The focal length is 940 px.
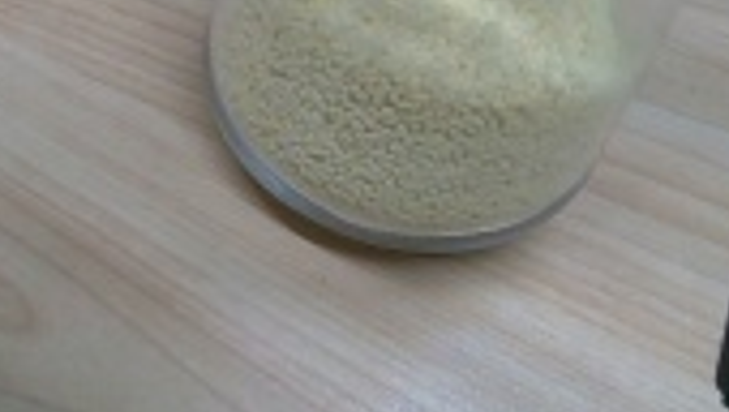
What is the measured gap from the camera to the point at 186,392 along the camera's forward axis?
3.98 inches

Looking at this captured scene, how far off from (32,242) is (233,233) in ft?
0.080

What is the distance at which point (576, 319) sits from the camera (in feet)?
0.403

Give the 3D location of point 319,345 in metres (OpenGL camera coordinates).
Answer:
(-0.006, -0.016, -0.110)

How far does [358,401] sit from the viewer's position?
107 millimetres

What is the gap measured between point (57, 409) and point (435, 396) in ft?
0.139

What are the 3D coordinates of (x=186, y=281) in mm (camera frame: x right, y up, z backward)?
(-21, -9, -109)

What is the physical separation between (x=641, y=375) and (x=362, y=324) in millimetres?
34

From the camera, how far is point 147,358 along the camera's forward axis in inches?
4.02

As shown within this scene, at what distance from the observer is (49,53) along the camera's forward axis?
12.2 cm

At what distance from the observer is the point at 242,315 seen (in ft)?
0.357

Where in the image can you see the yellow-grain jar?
[435, 23]

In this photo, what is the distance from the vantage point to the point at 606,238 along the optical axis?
5.20 inches

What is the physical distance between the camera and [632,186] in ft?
0.456
